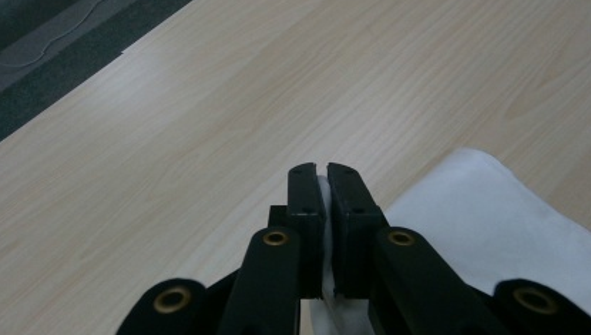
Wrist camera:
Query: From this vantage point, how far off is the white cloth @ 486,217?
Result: 24.9 cm.
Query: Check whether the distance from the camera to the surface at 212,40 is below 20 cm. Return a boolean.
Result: False
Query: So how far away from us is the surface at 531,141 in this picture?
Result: 27.0 cm.
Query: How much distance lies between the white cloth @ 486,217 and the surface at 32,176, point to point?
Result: 41.9 cm.
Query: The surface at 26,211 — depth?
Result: 28.9 cm.
